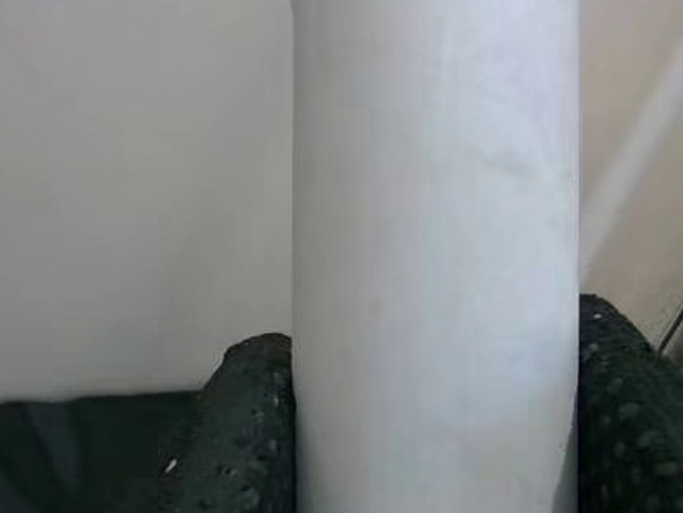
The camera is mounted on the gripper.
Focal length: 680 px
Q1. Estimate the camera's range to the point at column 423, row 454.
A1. 7.1 cm.

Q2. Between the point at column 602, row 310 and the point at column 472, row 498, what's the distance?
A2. 3.3 cm.

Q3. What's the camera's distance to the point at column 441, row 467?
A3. 7.1 cm.

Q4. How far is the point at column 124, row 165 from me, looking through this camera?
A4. 47.4 cm.

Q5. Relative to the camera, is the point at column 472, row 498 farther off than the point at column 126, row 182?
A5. No.

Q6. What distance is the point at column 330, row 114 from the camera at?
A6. 7.9 cm.

